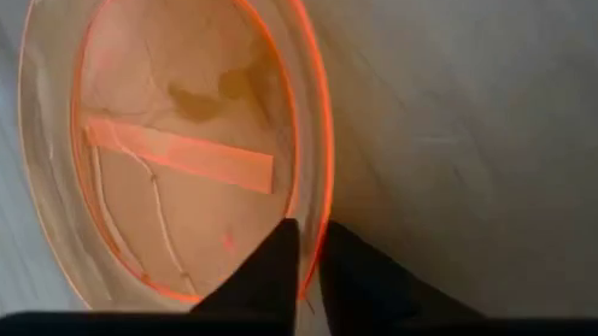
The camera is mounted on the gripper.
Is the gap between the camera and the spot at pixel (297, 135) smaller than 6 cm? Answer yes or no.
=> no
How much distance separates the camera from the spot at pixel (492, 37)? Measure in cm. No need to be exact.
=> roughly 8 cm
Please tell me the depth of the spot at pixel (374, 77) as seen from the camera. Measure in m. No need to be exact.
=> roughly 0.10 m
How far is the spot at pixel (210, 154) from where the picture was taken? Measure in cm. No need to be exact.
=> roughly 13 cm
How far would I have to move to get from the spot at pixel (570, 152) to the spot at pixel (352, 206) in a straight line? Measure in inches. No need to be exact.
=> roughly 2 in
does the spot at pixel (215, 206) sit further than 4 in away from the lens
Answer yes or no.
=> yes
